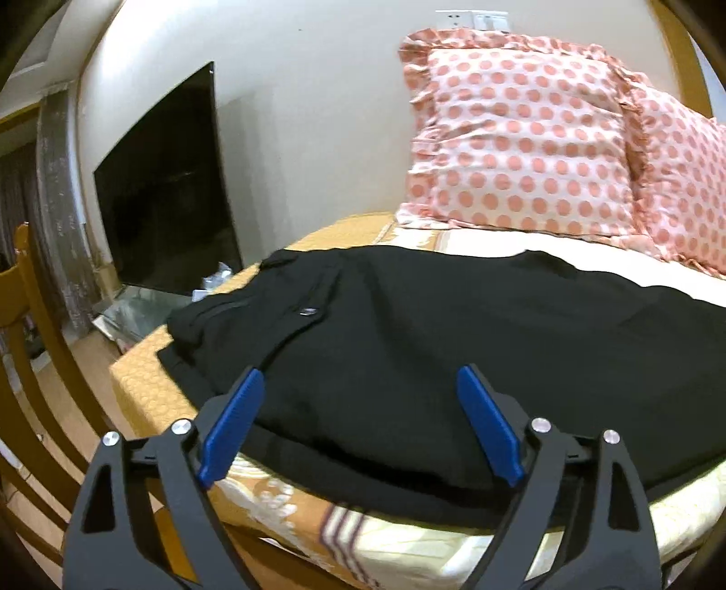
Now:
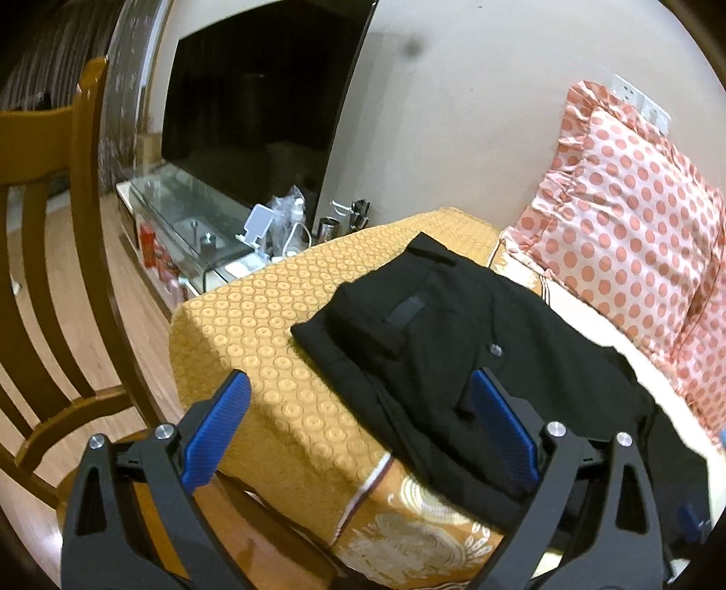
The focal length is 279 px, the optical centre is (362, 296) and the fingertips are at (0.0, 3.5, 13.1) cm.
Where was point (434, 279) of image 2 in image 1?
[272, 282]
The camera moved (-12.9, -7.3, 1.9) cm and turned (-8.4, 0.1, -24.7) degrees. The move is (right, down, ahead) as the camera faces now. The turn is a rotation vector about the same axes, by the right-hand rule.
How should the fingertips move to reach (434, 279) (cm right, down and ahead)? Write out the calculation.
Same point in image 1: (272, 282)
Lens distortion: small
Without the rotation = (272, 282) rotated by (8.4, -0.1, 24.7) degrees = (292, 204)
Parallax in x = 292 - 434 = -142 px
Pixels from centre = 292 - 362 = -70 px
Depth = (focal length * move right - pixels from centre * move ahead) / parallax = (279 * (-12.9) - (-70) * 1.9) / (-142) = (-3599.1 - (-133)) / (-142) = -3466.1 / (-142) = 24.4 cm
Right of the camera = (x - centre x) * depth / focal length = (434 - 362) * 24.4 / 279 = 6.3 cm
Down from the camera = (y - centre y) * depth / focal length = (279 - 296) * 24.4 / 279 = -1.5 cm
Offset = (right, down, depth) - fingertips = (6.3, -1.5, 24.4) - (0.0, 3.5, 13.1) = (6.3, -5.0, 11.3) cm
Would closing now pinch that exact spot? no
